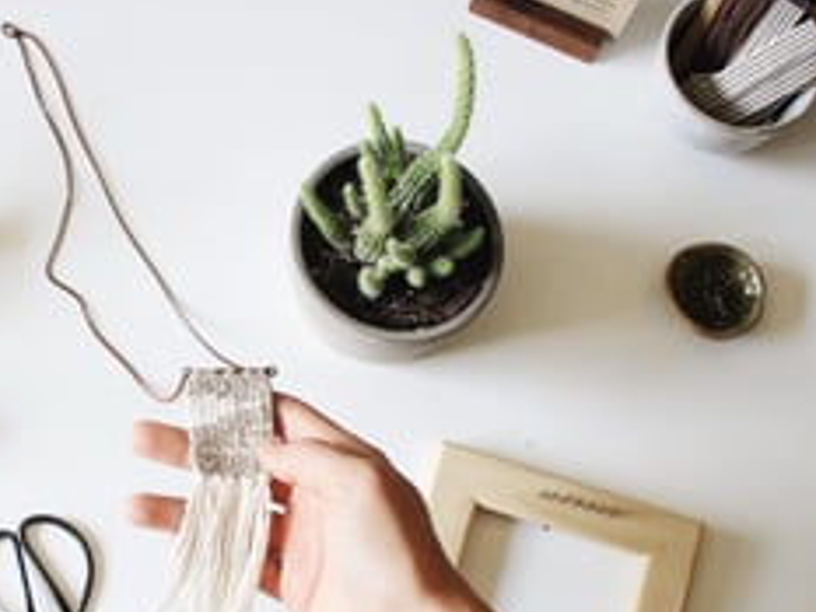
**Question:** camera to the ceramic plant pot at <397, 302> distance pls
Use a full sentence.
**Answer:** The camera depth at the ceramic plant pot at <397, 302> is 1004 millimeters.

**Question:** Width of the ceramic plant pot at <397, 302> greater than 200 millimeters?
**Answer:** No

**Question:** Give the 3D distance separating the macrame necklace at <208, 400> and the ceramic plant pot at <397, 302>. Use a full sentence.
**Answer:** The distance separating the macrame necklace at <208, 400> and the ceramic plant pot at <397, 302> is roughly 126 millimeters.

